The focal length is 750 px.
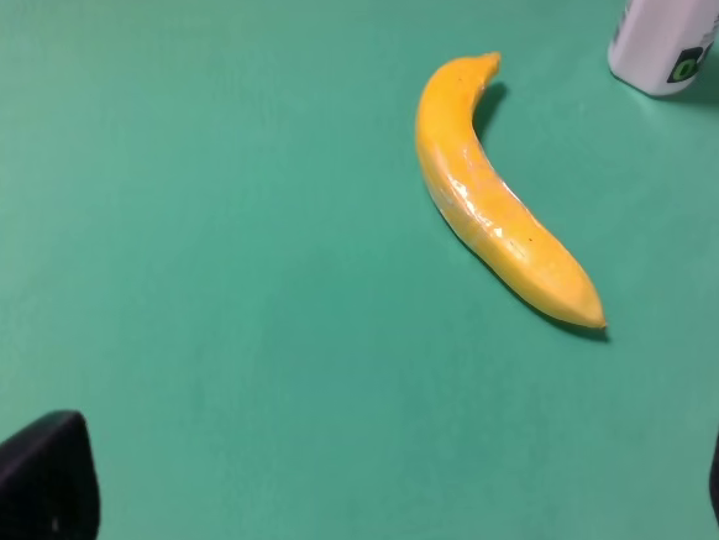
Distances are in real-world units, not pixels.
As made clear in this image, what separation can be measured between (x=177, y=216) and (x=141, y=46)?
149 millimetres

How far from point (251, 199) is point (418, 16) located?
0.196 metres

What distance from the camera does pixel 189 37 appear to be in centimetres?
52.6

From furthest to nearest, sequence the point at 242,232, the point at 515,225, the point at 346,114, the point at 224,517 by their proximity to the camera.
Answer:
the point at 346,114 > the point at 242,232 > the point at 515,225 > the point at 224,517

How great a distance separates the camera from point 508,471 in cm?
36.7

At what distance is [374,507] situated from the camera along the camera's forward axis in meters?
0.358

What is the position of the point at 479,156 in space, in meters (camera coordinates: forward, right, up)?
(0.427, 0.069, 0.065)

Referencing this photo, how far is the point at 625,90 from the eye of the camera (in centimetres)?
50.2

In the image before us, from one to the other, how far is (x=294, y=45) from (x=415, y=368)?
256 mm

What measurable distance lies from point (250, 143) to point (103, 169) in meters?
0.090

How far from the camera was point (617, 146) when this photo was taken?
1.561 ft

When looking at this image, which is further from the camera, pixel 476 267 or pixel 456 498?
pixel 476 267

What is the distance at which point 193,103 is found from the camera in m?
0.493

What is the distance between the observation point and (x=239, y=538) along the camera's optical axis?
351 millimetres

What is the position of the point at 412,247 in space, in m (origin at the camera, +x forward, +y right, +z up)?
(0.435, 0.030, 0.013)

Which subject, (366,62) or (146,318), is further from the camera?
(366,62)

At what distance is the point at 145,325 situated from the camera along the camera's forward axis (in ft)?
1.338

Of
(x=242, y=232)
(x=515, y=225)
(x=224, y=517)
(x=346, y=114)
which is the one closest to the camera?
(x=224, y=517)

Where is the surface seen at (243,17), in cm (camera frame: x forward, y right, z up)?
(53.7, -8.2, 17.9)

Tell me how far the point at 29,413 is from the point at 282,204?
0.177 m

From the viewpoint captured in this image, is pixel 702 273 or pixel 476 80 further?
pixel 476 80

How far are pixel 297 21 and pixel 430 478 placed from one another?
0.335 metres

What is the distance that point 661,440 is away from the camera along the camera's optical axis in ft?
1.229
